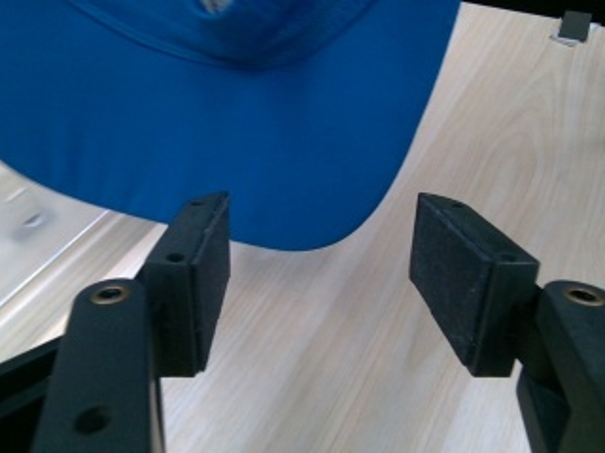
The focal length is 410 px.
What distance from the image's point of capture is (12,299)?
0.672ft

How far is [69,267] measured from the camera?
216 mm

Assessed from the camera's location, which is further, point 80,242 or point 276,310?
point 80,242

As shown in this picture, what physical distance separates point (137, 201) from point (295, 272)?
0.083m

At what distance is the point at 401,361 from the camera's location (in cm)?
17.8

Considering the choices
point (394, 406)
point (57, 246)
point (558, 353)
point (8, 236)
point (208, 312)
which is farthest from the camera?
point (57, 246)

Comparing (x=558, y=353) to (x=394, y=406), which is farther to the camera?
(x=394, y=406)

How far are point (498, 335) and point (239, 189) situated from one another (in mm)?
123

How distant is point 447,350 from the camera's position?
0.589ft

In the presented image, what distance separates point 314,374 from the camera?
0.576 ft

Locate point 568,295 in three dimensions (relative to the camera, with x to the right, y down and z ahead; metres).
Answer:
(0.045, 0.012, 0.069)

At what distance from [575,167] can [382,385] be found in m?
0.179

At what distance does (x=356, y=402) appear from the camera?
0.550 ft

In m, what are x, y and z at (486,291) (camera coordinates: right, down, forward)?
(0.033, 0.012, 0.074)

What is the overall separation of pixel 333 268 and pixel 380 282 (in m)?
0.024

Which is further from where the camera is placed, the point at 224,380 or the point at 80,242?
the point at 80,242

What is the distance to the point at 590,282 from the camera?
197 millimetres

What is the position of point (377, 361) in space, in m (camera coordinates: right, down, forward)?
(0.032, 0.059, 0.178)

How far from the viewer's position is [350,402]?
0.551 ft

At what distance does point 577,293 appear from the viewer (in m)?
0.071

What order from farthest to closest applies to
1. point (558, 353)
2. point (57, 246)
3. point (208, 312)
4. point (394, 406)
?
point (57, 246)
point (394, 406)
point (208, 312)
point (558, 353)

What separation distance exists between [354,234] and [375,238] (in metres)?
0.011

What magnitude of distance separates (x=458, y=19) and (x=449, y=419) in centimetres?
33.5
